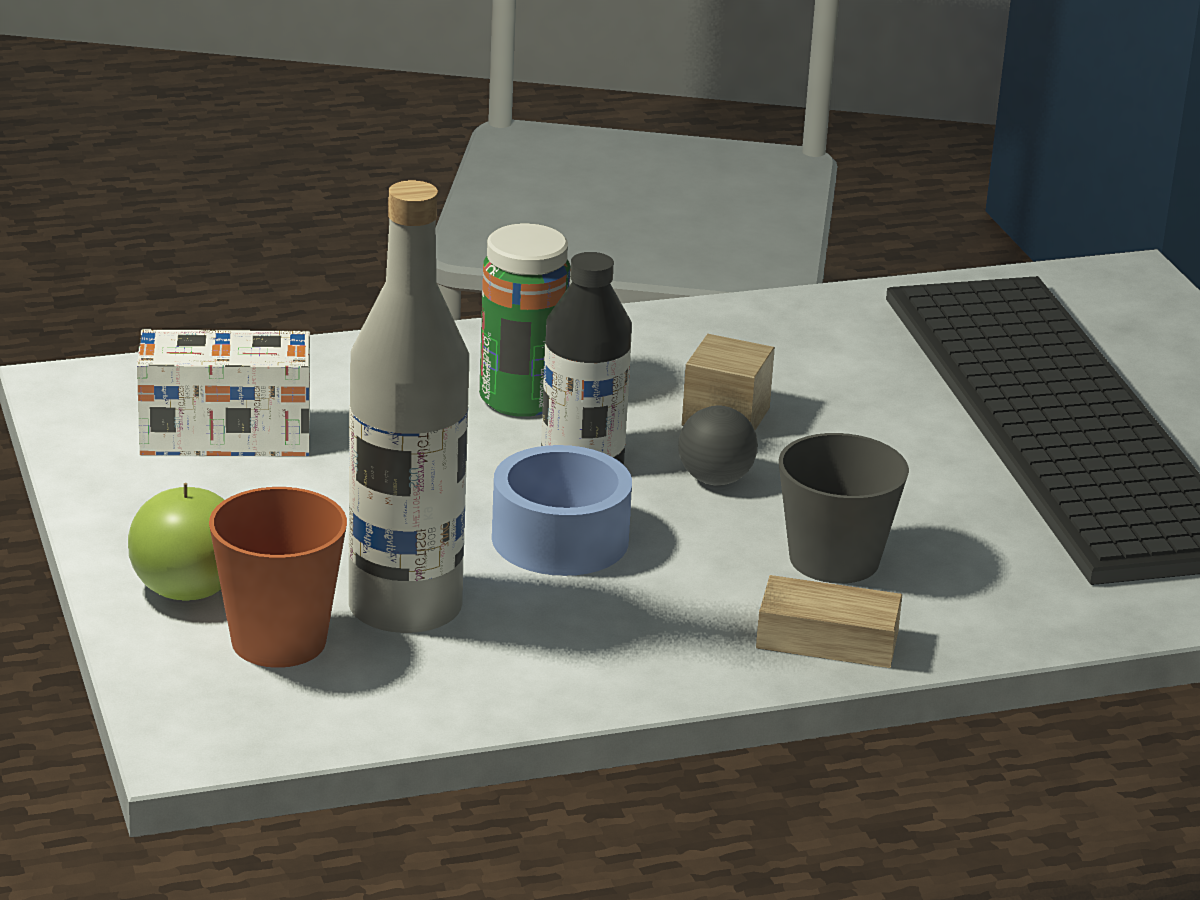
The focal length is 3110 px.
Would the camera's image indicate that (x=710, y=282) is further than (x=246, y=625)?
Yes

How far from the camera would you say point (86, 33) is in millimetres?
5091

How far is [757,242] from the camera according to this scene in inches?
137.81

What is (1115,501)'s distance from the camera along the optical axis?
219.7cm

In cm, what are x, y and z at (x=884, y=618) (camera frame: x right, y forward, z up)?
(18.5, 202.4, -11.0)

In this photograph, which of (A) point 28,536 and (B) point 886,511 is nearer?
(B) point 886,511

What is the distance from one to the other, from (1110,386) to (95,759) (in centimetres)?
143.1

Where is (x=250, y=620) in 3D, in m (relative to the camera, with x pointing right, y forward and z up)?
(-0.222, 1.975, -0.108)

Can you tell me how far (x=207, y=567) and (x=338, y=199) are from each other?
2.640 meters

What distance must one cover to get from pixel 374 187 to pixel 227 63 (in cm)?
52.4

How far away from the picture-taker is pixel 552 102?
195.79 inches

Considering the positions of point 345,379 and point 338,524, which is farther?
point 345,379

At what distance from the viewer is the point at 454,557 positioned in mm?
2030

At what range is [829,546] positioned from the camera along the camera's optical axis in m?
2.096

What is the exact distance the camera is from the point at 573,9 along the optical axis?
16.302 feet

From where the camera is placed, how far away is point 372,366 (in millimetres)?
1951

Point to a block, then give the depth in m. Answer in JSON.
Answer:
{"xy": [829, 621], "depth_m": 2.019}

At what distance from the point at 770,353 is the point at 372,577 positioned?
41.3 cm
